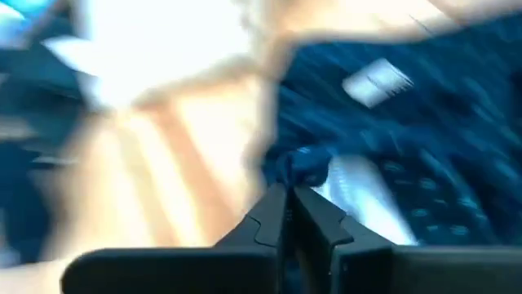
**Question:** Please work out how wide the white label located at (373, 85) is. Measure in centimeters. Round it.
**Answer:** Approx. 4 centimeters

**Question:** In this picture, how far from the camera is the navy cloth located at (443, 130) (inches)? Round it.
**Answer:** Approx. 7 inches

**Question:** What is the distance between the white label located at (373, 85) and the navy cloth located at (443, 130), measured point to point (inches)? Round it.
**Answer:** Approx. 2 inches

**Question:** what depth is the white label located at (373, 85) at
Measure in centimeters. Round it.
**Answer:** Approx. 19 centimeters

